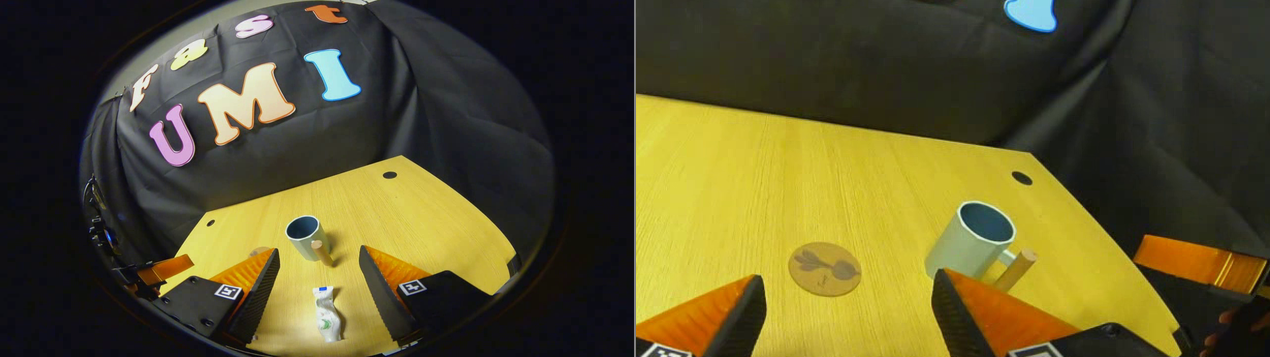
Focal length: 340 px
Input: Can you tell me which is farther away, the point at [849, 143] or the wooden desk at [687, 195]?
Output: The point at [849, 143]
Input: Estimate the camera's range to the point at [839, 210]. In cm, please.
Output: 46 centimetres
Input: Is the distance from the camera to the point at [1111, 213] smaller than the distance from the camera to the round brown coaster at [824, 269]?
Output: No
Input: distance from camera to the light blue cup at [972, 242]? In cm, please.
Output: 36 centimetres
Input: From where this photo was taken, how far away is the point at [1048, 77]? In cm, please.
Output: 80 centimetres
